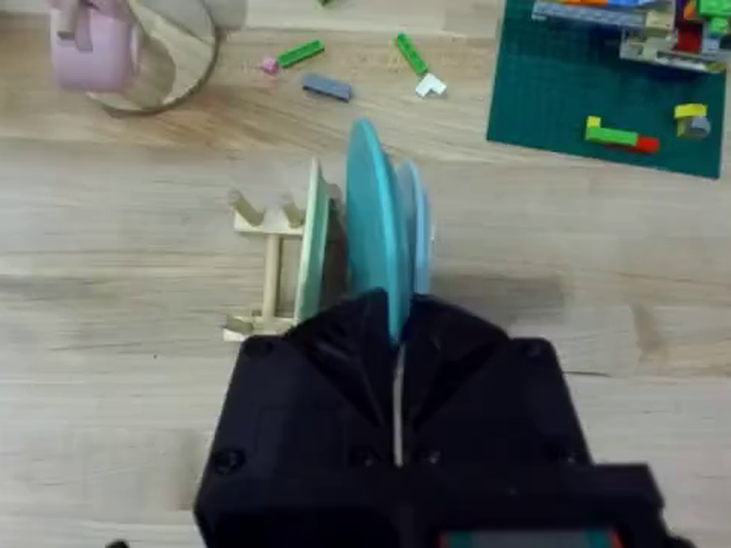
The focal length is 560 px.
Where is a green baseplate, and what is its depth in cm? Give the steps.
Pixel: (565, 81)
Edges: (497, 68), (724, 107)
Size in pixels = √((724 - 497)² + (107 - 68)²) = 230 px
Physical size ≈ 15.9 cm
Depth = focal length × physical size / size in pixels = 560 × 15.9 / 230 = 38.7 cm
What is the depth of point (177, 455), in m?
0.339
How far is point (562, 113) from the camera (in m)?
0.380
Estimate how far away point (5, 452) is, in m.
0.336
